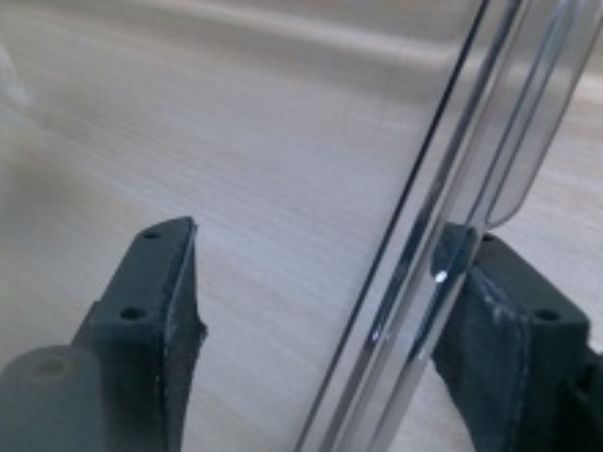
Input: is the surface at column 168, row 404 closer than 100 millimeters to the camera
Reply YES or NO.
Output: YES
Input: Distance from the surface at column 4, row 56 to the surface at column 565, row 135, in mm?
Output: The surface at column 565, row 135 and the surface at column 4, row 56 are 212 millimeters apart.
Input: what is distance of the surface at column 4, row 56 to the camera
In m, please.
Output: The distance between the lens and the surface at column 4, row 56 is 0.236 meters.
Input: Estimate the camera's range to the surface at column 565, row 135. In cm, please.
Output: Relative to the camera, the surface at column 565, row 135 sits at a depth of 14.1 centimeters.
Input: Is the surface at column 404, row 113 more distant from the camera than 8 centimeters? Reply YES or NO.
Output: YES
